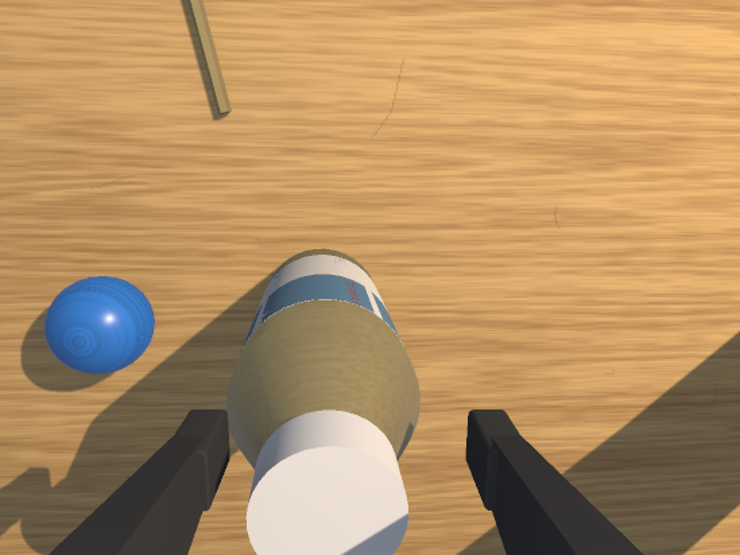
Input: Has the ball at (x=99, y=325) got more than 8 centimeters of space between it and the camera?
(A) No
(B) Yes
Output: (B)
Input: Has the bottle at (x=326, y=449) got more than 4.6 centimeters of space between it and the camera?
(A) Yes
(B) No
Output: (A)
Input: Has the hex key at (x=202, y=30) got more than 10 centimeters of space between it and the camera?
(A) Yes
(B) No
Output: (A)
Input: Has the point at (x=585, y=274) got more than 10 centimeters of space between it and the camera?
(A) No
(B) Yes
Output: (B)
